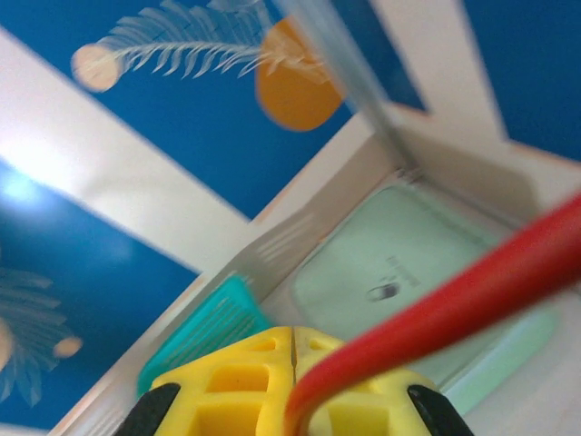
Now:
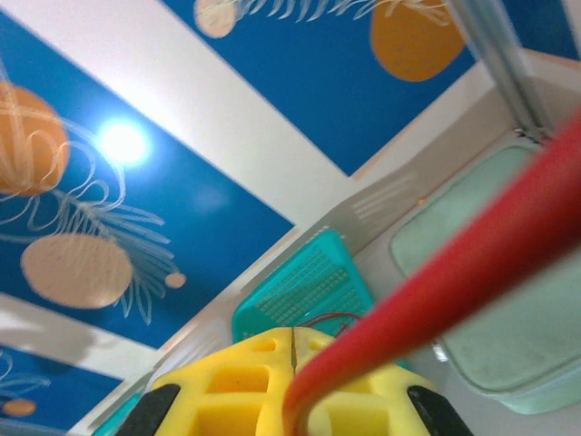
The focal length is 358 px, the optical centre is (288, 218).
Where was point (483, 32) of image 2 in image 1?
[356, 89]
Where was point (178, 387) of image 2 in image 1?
on the gripper
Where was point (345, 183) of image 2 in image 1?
[248, 227]
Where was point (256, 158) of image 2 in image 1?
[153, 209]
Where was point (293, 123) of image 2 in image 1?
[189, 172]
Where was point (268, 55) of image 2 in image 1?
[157, 109]
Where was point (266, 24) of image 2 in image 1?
[151, 79]
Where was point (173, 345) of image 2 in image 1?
[70, 423]
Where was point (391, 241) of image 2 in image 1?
[294, 281]
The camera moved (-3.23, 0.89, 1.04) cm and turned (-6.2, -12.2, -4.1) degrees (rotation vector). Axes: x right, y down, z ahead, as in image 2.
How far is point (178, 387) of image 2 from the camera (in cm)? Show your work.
Same point in image 1: it moves with the camera, so can't triangulate
Depth by eye ≈ 6.3 cm
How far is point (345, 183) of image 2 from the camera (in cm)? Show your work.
Same point in image 1: (248, 227)
Lens distortion: small
With the camera's turn undone = (248, 227) rotated by (6.2, 12.2, 4.1) degrees = (325, 188)
Shift in x = 325 - 345 = -20 px
Pixels from centre = 325 - 288 = 37 px
Depth = (focal length * move right - pixels from centre * move ahead) / shift = (358 * (-3.23) - 37 * 1.04) / (-20) = (-1156.34 - 38.48) / (-20) = -1194.82 / (-20) = 59.7 cm
